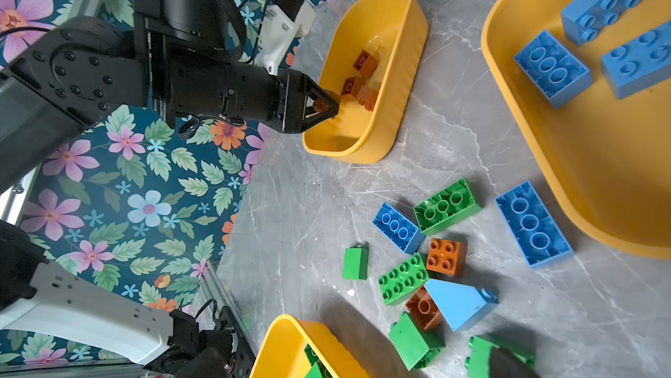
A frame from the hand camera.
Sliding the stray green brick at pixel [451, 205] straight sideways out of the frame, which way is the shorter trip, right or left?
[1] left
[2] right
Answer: 2
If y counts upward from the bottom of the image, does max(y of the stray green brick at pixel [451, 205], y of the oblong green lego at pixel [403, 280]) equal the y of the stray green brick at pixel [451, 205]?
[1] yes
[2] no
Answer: 1
